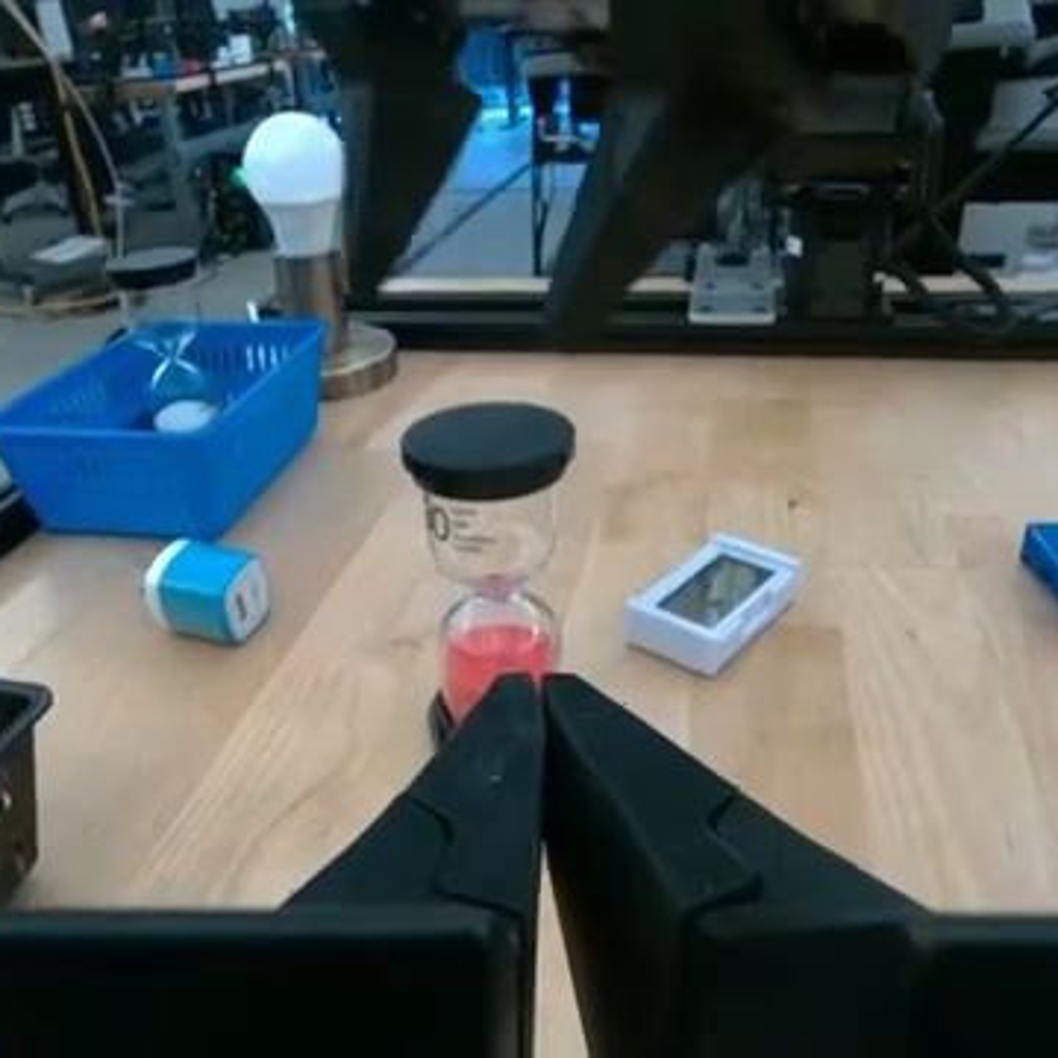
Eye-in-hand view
<question>With sorted(objs, key=lambda o: -o.x), would the teal plug appear before or after a detection at the image's centre column?</question>
<answer>After.</answer>
<question>If the teal plug were pushed to the right in the image, would it end up nearer the photo's centre?</question>
<answer>Yes.</answer>
